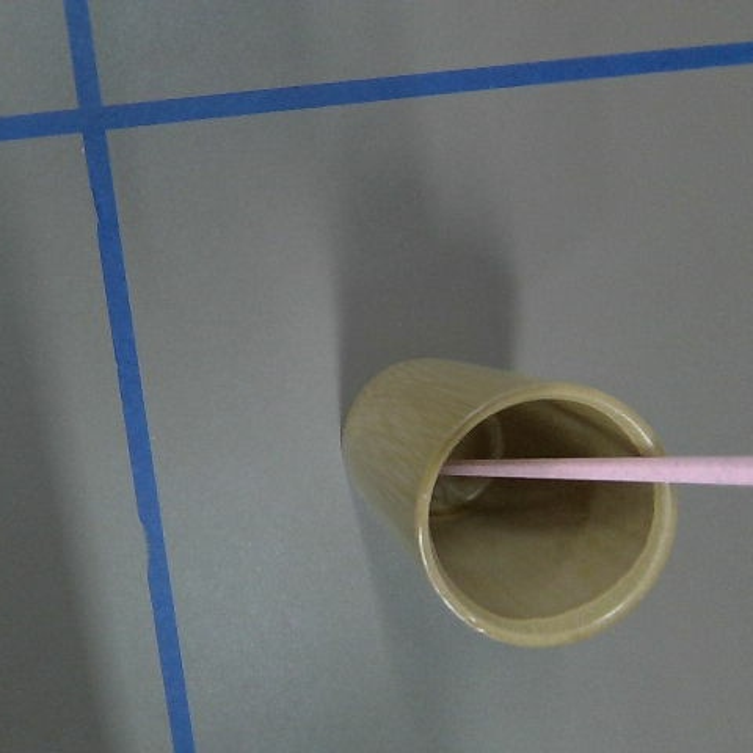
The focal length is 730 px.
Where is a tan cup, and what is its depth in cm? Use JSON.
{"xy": [537, 563], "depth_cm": 26.3}
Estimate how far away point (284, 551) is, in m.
0.347
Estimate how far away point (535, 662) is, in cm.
36.5
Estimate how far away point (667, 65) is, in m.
0.342
